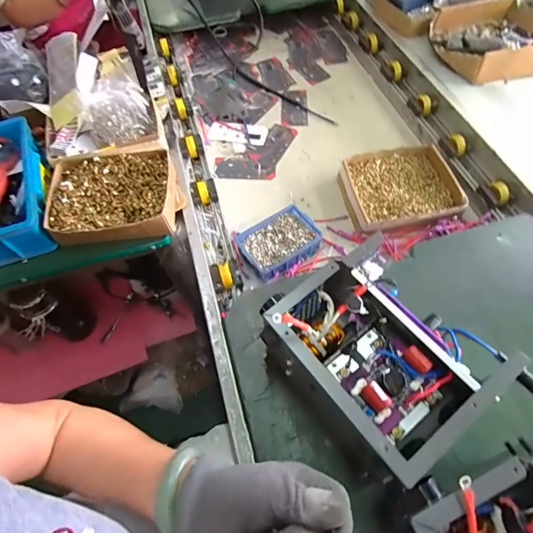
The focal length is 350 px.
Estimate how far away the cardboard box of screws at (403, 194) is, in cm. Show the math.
Edges: (344, 202), (455, 177)
Real size ~ 23.9 cm
Apparent size = sqrt((455 - 344)**2 + (202 - 177)**2) = 114 px
Distance = focal length * real size / apparent size = 350 * 23.9 / 114 = 73.4 cm
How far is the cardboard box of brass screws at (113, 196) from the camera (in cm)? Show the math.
Edges: (44, 216), (185, 202)
Real size ~ 26.2 cm
Apparent size = sqrt((185 - 44)**2 + (216 - 202)**2) = 142 px
Distance = focal length * real size / apparent size = 350 * 26.2 / 142 = 64.6 cm
